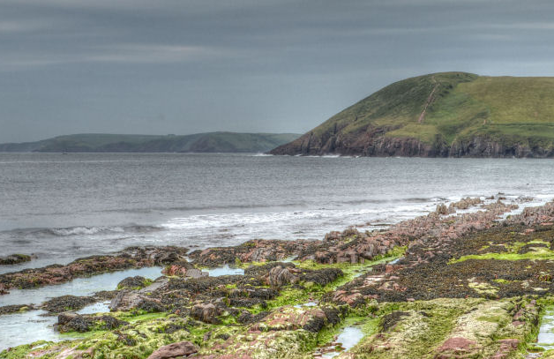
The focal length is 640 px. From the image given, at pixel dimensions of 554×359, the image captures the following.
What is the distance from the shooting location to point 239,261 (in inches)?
1921

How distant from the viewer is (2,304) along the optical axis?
1458 inches

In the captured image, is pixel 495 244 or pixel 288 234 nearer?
pixel 495 244

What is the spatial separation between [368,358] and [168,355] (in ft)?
24.7

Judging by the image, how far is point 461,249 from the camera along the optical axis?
46.8 meters

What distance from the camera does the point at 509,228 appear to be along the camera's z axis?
55535 millimetres

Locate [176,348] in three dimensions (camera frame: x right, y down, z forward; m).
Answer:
(-3.88, 6.49, 25.46)

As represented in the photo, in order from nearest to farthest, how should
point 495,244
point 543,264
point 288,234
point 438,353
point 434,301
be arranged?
point 438,353 → point 434,301 → point 543,264 → point 495,244 → point 288,234

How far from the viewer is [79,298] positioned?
37435 millimetres

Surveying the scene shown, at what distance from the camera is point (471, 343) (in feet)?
81.7

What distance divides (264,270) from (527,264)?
16.3 metres

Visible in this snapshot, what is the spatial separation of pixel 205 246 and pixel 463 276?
25824mm

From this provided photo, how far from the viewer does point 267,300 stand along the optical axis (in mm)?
35251

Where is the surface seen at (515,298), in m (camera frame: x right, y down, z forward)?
(11.42, 5.65, 31.62)

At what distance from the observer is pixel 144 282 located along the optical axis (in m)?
40.7

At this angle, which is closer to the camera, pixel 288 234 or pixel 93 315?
pixel 93 315

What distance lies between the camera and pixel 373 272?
3997 cm

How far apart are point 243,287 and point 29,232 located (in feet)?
125

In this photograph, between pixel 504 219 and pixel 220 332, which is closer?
pixel 220 332

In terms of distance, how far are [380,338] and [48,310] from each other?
18632 mm

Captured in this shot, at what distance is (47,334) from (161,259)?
18467mm

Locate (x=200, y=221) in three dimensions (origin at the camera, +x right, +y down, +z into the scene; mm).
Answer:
(-8901, 4838, 75210)

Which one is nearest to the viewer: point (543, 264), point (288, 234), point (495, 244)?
point (543, 264)
